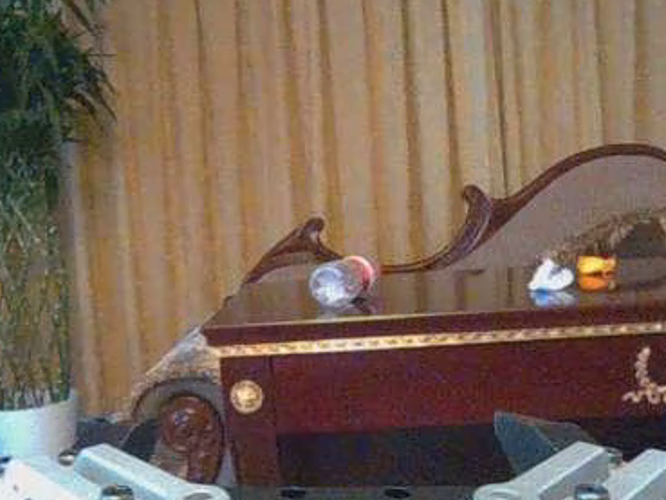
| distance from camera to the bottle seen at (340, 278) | 102 centimetres. |
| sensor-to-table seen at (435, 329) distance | 94 centimetres. |
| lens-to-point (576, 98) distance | 306 centimetres. |
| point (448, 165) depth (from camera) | 302 centimetres. |
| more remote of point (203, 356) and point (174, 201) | Point (174, 201). |
